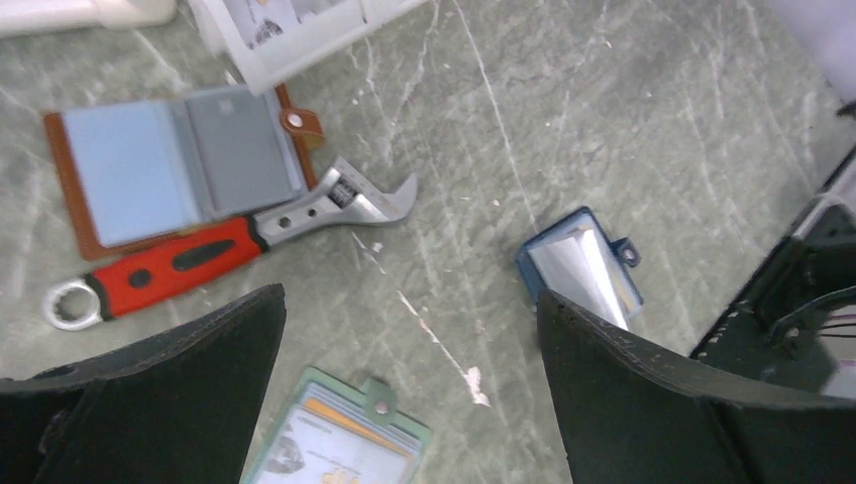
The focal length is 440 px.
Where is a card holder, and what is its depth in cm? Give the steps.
Position in the image: (197, 160)
Edge pixels: (177, 100), (202, 226)
Size in pixels = sqrt((202 - 177)**2 + (226 - 100)**2) = 128 px
Actual size ~ 9.3 cm
Depth = focal length * actual size / size in pixels = 440 * 9.3 / 128 = 32.0 cm
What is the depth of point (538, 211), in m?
0.387
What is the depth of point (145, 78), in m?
0.314
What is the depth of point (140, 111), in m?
0.299
